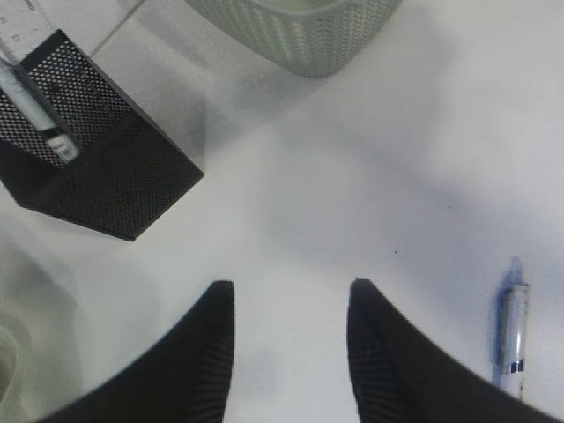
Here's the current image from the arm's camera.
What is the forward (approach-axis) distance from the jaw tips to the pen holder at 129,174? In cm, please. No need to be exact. ~14 centimetres
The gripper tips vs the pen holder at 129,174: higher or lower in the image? Lower
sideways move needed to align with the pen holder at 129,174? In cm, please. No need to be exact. Left 9 centimetres
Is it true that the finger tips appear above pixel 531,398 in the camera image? Yes
